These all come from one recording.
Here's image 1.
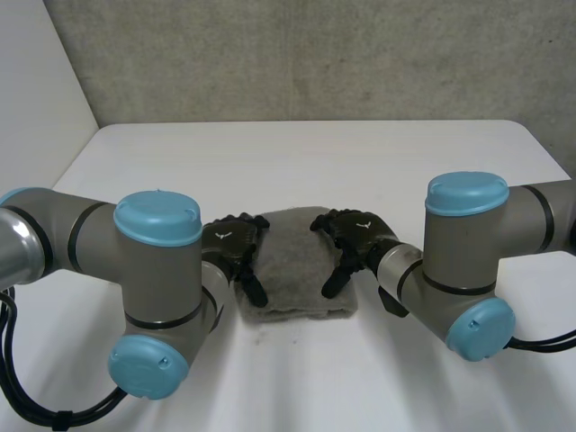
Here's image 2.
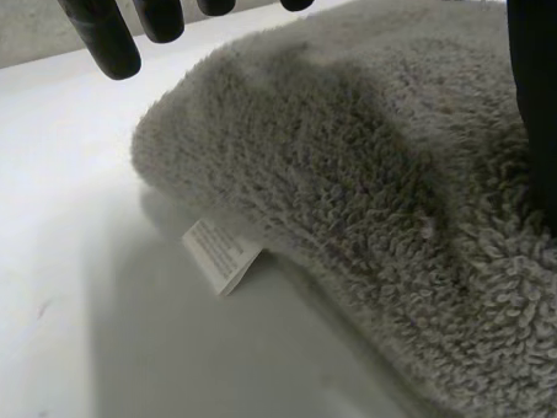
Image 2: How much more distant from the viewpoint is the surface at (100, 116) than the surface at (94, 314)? 17.0 cm
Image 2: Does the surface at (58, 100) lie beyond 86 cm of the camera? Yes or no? No
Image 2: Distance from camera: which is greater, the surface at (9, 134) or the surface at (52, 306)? The surface at (9, 134)
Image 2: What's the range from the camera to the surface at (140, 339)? 27.9 cm
